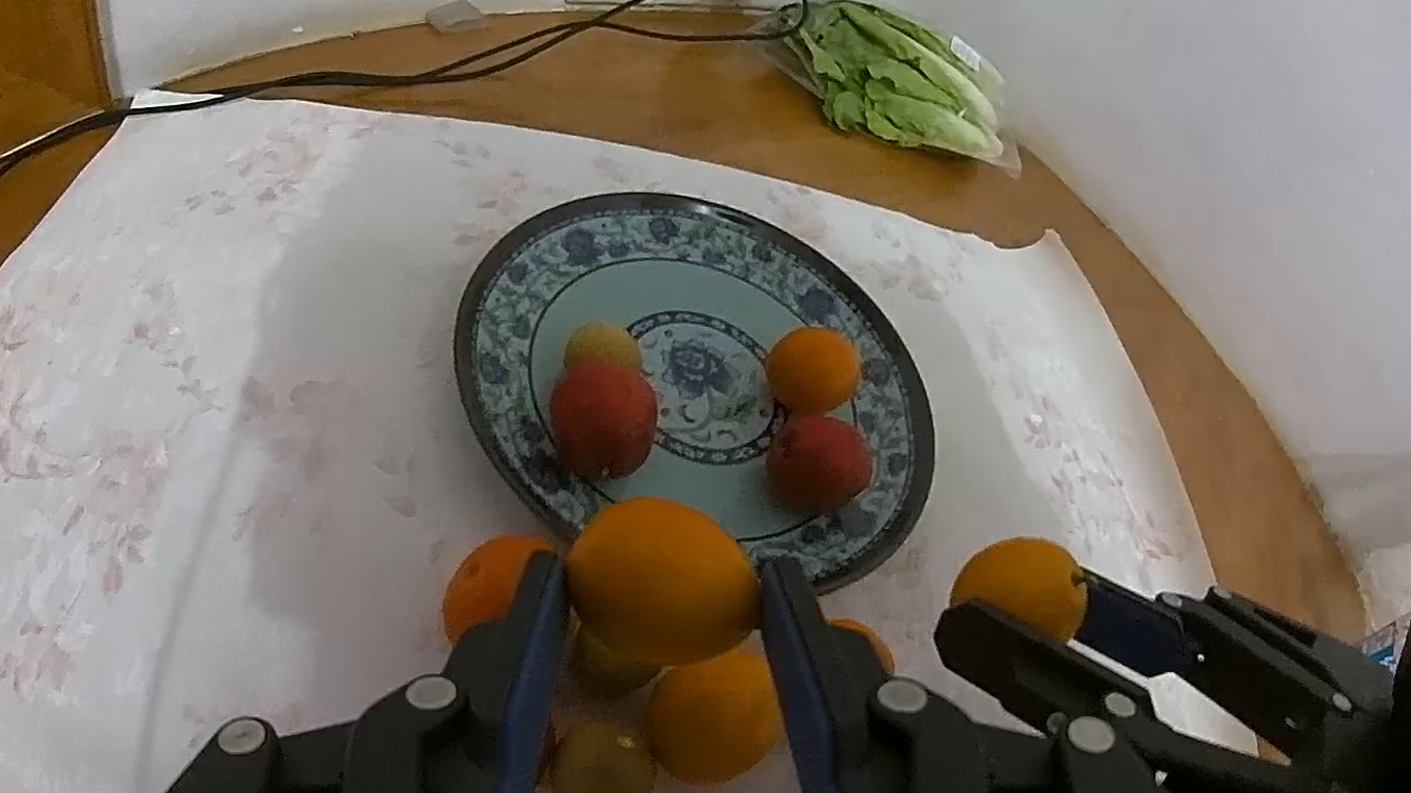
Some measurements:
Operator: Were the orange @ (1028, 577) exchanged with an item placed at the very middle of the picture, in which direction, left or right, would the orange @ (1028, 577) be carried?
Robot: Left
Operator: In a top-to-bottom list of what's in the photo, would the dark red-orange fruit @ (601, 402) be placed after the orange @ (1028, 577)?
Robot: No
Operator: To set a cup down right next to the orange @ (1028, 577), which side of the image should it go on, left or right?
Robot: Right
